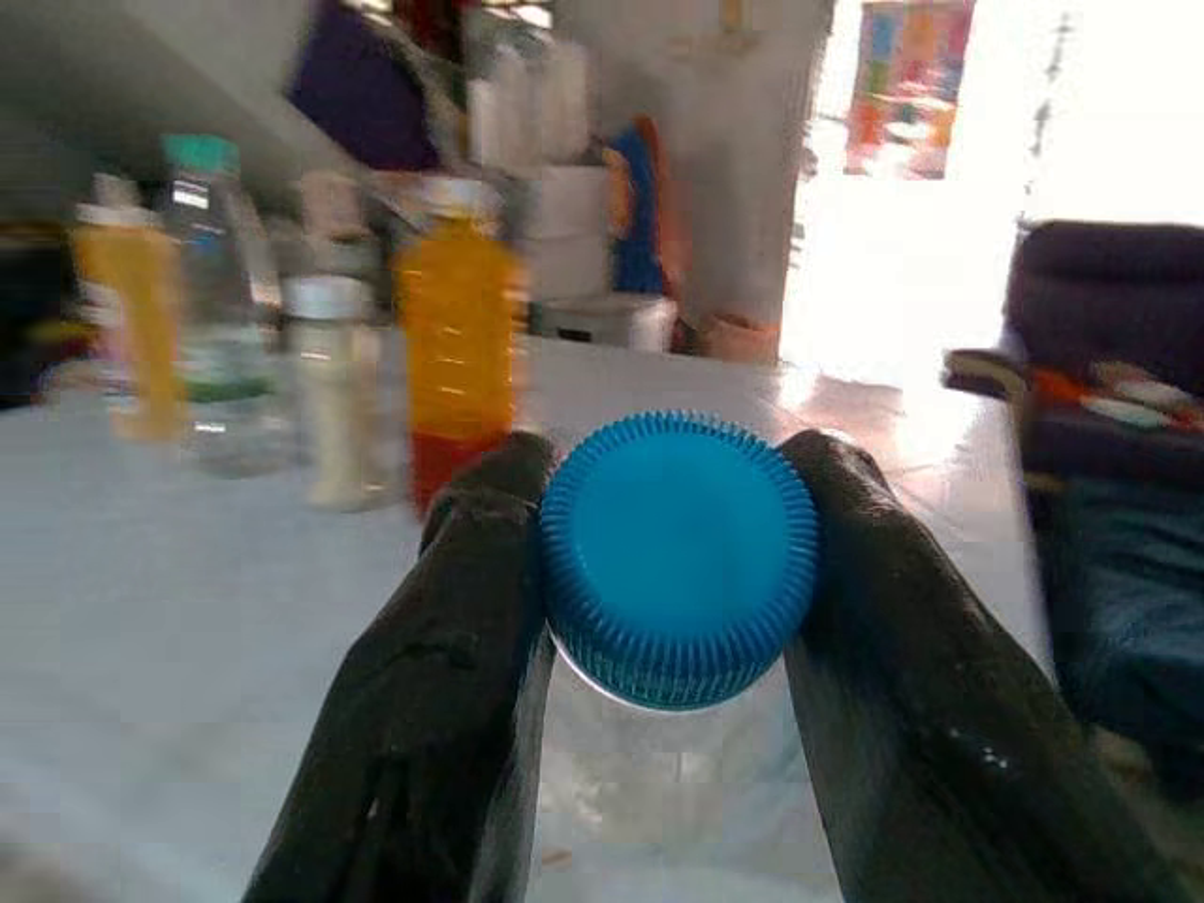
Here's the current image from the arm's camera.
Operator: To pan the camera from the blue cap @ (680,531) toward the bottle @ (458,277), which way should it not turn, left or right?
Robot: right
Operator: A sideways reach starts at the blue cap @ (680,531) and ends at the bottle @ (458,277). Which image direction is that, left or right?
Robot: left
